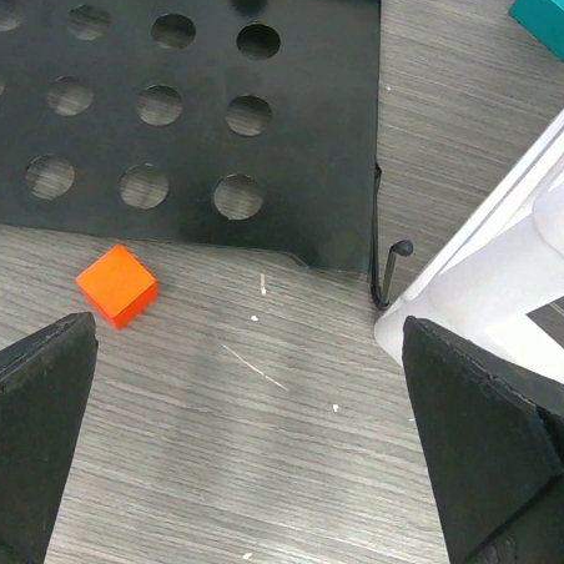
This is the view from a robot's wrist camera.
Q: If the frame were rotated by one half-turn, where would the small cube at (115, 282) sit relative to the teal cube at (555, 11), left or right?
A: right
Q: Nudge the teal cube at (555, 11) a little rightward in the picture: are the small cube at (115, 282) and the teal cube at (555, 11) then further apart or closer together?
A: further apart
